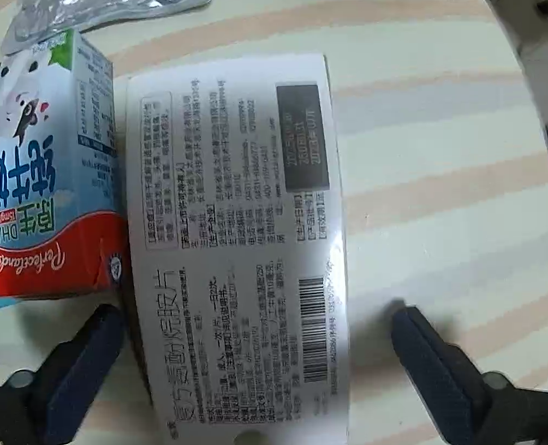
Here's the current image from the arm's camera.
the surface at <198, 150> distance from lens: 113 millimeters.
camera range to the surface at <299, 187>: 113 millimeters.
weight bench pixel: Not in frame.
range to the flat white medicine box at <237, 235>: 113 millimeters.
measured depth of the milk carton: 82 millimeters.
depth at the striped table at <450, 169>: 115 millimeters.
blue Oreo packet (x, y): Not in frame.
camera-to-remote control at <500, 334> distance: Not visible.
